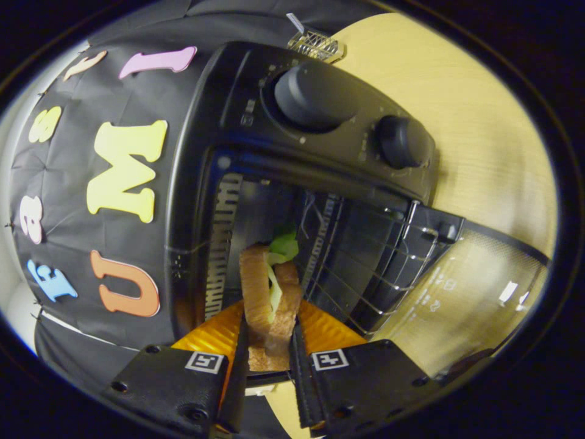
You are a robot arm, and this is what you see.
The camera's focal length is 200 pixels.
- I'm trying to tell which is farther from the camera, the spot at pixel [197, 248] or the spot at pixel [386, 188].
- The spot at pixel [386, 188], by depth.
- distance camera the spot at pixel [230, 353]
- It's roughly 0.068 metres from the lens.
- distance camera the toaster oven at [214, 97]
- I'd say 0.061 metres.
